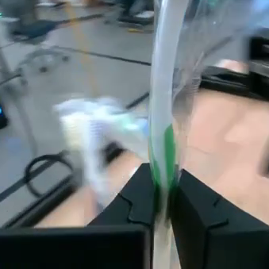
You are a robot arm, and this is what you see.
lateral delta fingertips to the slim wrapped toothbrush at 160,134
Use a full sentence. Relative to the jaws, the side-to-side position of the slim wrapped toothbrush at 160,134 is 0.2 cm to the left.
